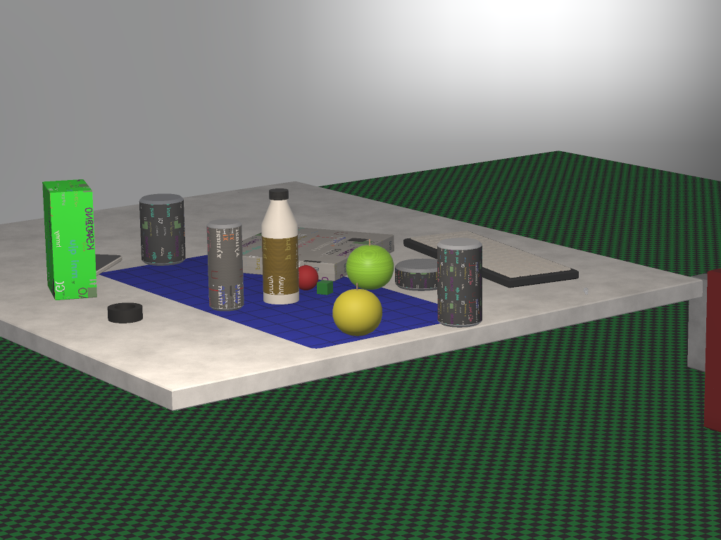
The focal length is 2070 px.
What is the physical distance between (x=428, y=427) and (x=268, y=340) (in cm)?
243.8

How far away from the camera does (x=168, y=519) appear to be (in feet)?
15.453

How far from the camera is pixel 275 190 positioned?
316.9 centimetres

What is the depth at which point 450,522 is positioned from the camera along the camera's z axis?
4668 millimetres

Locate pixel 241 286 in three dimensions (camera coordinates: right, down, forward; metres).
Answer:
(-0.181, 0.025, 3.145)

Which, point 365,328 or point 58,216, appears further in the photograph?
point 58,216

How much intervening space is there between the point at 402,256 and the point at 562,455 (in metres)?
1.750

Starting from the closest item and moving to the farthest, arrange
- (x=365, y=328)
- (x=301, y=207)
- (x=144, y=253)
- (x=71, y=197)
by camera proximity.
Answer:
(x=365, y=328)
(x=71, y=197)
(x=144, y=253)
(x=301, y=207)

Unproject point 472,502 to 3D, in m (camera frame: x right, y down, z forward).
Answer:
(0.260, 0.539, 4.795)

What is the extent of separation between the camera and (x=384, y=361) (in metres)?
2.938

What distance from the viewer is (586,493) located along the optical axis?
15.882 ft

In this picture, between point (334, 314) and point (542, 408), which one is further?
point (542, 408)

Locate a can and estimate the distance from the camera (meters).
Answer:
(460, 282), 3.006 meters

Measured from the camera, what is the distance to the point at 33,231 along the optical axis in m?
3.744

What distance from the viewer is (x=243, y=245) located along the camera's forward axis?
11.373 feet

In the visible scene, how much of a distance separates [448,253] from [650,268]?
0.512 m

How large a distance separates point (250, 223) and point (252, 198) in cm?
24.4

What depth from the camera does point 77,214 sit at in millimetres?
3207
